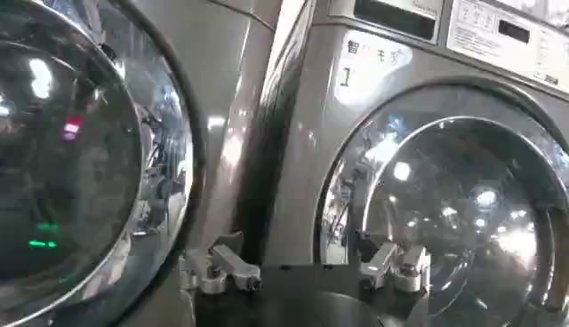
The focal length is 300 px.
What's the range from the camera to pixel (471,59) (meters)? Roughly is fine. Just the number.
=> 0.59
Pixel (3,152) and pixel (420,36): which of them is farther from the lens?
=> pixel (420,36)
Pixel (125,95): less than 0.8 metres from camera? Answer yes or no.
=> Yes
closest to cam between pixel (17,167) and pixel (436,219)?
=> pixel (17,167)
Quick one: depth of pixel (51,271) (meters)? Roughly is fine. Just the number.
=> 0.42
